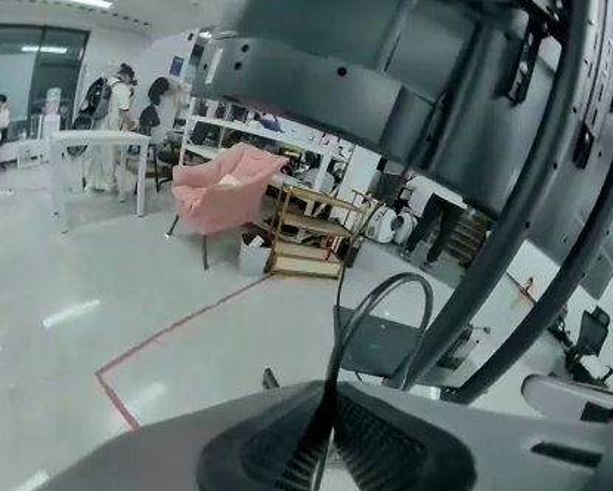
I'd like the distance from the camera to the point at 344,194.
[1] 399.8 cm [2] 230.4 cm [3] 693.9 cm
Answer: [2]
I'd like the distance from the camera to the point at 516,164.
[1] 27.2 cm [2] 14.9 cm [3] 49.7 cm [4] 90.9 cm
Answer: [1]
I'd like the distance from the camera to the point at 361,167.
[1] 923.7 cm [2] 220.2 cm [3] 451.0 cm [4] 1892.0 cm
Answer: [2]
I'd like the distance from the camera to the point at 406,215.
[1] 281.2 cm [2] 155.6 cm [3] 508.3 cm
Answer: [1]
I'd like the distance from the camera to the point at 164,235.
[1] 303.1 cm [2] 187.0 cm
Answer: [2]
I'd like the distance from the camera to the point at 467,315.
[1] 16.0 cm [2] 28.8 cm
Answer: [2]
